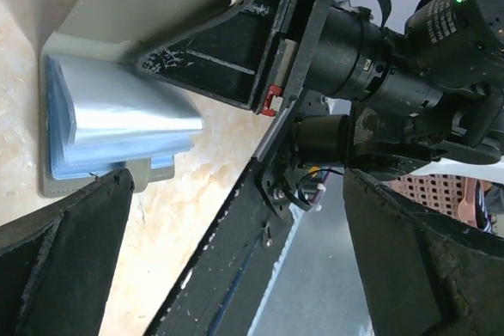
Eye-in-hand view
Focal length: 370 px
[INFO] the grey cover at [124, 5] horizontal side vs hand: left
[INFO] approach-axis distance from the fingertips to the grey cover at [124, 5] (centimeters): 10.3
